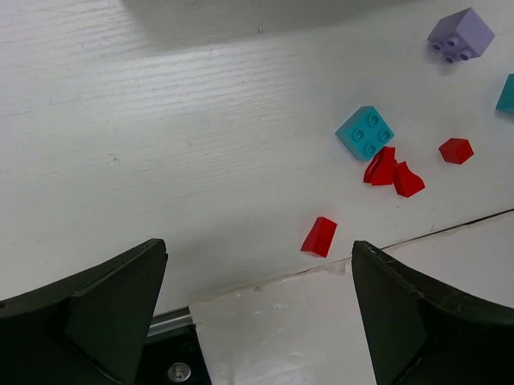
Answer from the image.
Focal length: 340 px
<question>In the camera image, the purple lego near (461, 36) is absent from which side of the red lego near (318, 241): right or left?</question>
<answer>Left</answer>
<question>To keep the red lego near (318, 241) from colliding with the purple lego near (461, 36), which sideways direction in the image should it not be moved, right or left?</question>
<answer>Right</answer>
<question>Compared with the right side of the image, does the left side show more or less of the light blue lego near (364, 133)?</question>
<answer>Less</answer>
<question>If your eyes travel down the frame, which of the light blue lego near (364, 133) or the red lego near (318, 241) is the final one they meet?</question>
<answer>The red lego</answer>
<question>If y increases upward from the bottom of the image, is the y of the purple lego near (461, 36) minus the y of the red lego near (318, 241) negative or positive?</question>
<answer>Positive</answer>
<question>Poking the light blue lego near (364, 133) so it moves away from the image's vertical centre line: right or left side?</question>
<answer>Left</answer>
